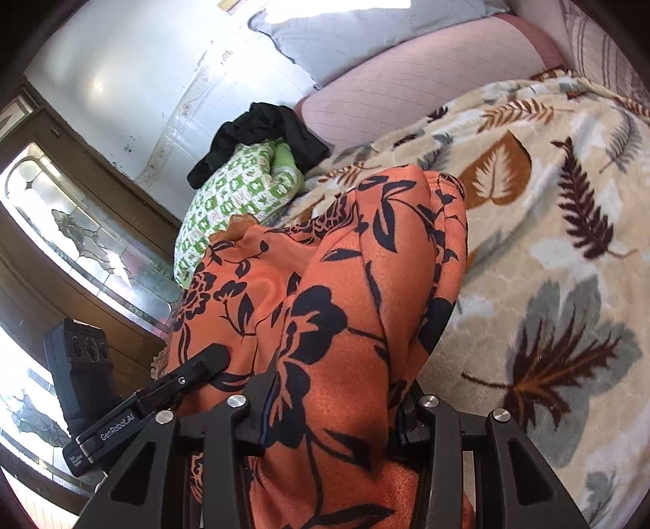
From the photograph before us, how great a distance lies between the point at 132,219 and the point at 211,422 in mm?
1357

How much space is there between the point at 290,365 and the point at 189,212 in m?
0.747

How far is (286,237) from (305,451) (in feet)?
0.512

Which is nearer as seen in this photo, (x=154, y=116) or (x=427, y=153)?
(x=427, y=153)

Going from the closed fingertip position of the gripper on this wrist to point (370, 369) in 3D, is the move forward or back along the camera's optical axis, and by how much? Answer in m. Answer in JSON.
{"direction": "back", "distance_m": 0.055}

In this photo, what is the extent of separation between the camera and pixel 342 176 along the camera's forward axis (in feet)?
1.697

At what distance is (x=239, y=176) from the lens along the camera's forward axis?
54.3 cm

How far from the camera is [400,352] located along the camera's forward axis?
79 millimetres

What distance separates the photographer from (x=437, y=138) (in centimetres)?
37.6

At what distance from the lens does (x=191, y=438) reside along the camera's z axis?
0.062 metres

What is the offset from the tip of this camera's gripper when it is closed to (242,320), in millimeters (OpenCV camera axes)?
(-63, -12, 41)

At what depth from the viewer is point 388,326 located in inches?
3.09

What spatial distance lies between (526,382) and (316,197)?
53.7 cm

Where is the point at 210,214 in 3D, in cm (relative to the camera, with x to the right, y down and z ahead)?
(-31.5, -19.0, 58.5)

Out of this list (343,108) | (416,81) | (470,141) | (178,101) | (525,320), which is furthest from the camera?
(178,101)

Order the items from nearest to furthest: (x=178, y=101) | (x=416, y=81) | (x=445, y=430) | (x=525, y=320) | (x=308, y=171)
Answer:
(x=445, y=430) → (x=525, y=320) → (x=416, y=81) → (x=308, y=171) → (x=178, y=101)

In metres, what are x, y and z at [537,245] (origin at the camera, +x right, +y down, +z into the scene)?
(0.205, -0.040, 0.180)

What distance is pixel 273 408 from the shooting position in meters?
0.075

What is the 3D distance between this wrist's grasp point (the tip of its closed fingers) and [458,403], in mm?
120

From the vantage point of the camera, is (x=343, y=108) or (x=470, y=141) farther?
(x=343, y=108)

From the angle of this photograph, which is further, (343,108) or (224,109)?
(224,109)

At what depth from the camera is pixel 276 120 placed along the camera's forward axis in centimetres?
56.3

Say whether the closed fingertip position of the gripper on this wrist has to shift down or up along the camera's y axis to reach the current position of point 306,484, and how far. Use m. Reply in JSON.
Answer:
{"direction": "down", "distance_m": 0.023}

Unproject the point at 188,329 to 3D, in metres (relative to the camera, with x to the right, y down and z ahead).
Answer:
(-0.115, 0.035, 0.178)

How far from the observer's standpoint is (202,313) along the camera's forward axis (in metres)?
0.183

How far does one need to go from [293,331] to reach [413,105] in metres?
0.566

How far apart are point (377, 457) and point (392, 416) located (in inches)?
0.73
